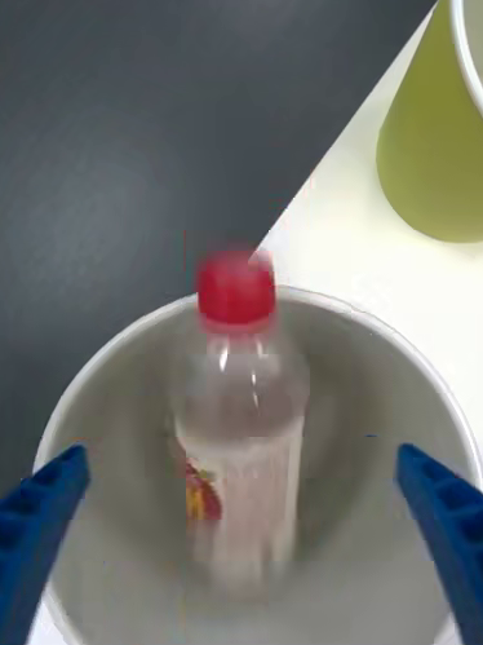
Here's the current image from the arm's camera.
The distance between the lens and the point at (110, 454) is 0.320 m.
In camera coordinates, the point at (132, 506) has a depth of 0.343 m.
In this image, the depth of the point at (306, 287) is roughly 0.462 m.
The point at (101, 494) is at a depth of 0.303 m.
